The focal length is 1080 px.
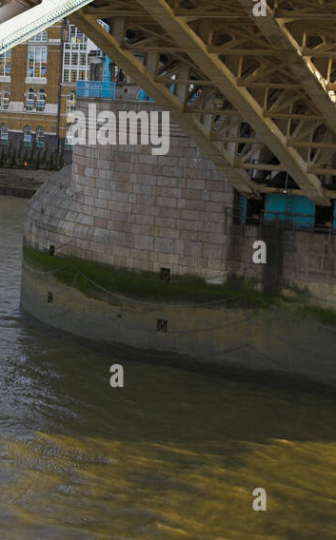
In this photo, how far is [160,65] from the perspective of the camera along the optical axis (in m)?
18.4

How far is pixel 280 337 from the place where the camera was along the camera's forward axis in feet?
68.6

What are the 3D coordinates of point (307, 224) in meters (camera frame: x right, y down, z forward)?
(2.68, -0.88, 20.88)

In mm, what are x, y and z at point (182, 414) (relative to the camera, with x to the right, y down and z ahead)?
(227, 2347, 18028)

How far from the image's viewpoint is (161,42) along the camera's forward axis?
17.4 m

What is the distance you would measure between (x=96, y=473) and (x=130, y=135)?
29.8 ft

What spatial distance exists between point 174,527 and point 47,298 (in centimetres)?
1050

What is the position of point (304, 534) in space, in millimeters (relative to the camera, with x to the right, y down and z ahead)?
(1655, 3221, 13650)

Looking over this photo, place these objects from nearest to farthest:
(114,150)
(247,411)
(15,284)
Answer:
(247,411) < (114,150) < (15,284)

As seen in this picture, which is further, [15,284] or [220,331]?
[15,284]

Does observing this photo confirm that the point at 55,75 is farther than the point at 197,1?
Yes

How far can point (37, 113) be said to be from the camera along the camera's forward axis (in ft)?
213

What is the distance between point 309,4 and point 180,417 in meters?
6.91

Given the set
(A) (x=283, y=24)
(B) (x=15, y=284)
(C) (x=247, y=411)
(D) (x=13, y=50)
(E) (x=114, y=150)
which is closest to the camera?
(A) (x=283, y=24)

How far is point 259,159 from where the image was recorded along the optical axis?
70.0 ft

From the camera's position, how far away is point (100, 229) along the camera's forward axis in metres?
22.7

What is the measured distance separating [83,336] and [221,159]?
5.01m

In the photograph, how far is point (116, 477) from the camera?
15.0 meters

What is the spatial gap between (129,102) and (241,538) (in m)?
11.3

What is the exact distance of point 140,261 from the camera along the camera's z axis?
22.1 m

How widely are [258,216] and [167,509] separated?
8411 millimetres

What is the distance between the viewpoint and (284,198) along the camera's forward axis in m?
21.0
